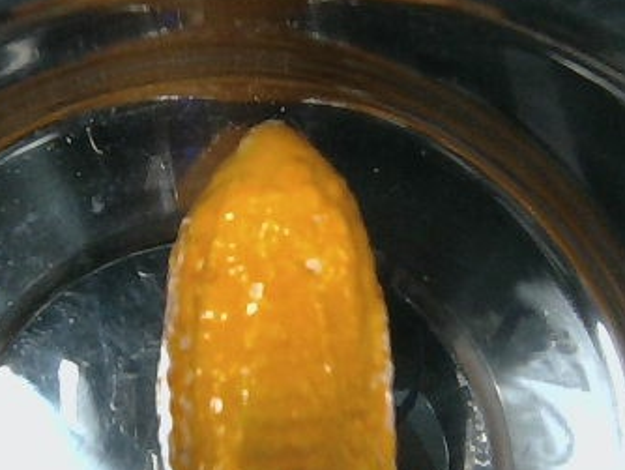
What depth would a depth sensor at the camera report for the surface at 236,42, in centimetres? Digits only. 15.7
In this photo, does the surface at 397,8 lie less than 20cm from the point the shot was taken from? yes
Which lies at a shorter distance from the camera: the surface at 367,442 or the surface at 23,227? surface at 367,442
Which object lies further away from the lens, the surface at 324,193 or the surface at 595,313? surface at 595,313
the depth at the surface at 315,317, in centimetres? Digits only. 15.1
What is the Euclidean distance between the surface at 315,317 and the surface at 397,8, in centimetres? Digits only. 5.3
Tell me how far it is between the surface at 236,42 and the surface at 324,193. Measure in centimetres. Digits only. 3.2
